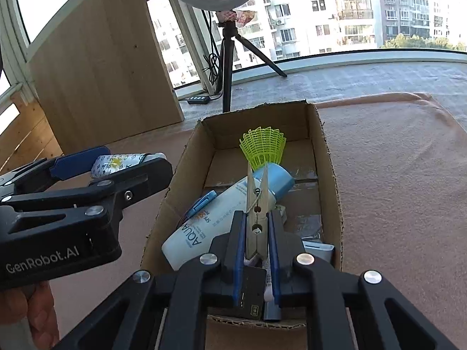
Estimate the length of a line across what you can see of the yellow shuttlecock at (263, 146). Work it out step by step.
Actual size: about 5.6 cm
Edges: (243, 152), (286, 140)
Size in pixels = sqrt((286 - 243)^2 + (152 - 140)^2) = 45 px
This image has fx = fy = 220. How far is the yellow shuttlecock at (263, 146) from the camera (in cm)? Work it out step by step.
Depth = focal length * actual size / size in pixels = 220 * 5.6 / 45 = 27.4 cm
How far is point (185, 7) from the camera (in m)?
0.39
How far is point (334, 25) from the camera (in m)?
0.46
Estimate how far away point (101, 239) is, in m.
0.05
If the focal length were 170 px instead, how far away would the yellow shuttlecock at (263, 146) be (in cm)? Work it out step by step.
Depth = focal length * actual size / size in pixels = 170 * 5.6 / 45 = 21.2 cm
